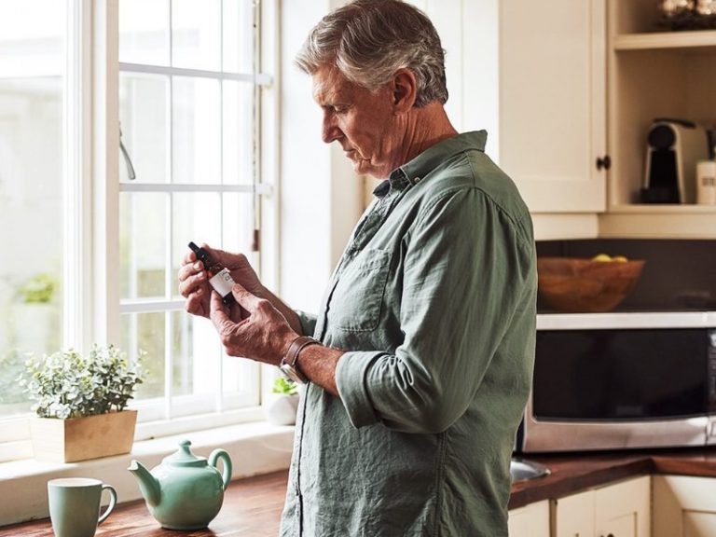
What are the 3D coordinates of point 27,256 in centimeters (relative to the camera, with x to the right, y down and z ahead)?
(-68, -2, 236)

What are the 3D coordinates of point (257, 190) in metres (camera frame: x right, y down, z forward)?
(-0.24, -0.19, 2.79)

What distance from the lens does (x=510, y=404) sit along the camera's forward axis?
1.55m

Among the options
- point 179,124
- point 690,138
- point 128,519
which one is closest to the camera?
point 128,519

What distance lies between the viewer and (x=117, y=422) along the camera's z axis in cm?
226

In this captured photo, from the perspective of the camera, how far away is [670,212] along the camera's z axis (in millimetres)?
3000

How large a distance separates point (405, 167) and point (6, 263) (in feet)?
3.62

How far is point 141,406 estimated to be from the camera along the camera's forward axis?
8.38ft

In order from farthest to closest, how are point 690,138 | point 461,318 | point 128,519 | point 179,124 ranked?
point 690,138, point 179,124, point 128,519, point 461,318

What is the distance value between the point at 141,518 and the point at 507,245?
103 centimetres

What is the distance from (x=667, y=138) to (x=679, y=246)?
0.46 meters

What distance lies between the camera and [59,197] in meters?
2.41

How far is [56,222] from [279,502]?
0.74 meters

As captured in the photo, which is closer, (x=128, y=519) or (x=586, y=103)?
(x=128, y=519)

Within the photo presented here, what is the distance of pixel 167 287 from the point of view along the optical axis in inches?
103

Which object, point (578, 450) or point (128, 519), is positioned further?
point (578, 450)

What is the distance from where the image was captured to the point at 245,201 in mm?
2801

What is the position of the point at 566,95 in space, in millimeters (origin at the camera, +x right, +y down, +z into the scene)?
(515, -427, 2854)

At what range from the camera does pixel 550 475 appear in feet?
8.13

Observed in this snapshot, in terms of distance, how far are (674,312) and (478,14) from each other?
0.84 metres

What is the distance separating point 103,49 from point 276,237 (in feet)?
2.16

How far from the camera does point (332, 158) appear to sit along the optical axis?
9.02ft

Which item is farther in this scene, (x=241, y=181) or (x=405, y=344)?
(x=241, y=181)
